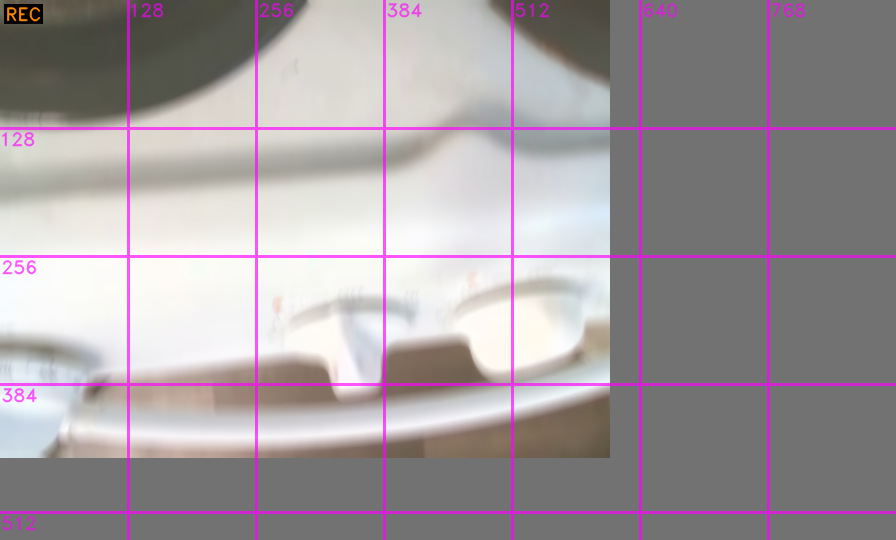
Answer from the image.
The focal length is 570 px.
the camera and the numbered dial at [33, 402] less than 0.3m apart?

Yes

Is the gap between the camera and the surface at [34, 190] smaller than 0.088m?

No

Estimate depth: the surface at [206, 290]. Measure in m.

0.185

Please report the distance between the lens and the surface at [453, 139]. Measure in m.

0.175

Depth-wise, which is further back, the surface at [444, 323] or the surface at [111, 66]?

surface at [444, 323]

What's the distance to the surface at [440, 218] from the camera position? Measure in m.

0.176

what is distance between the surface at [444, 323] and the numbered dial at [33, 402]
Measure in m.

0.162

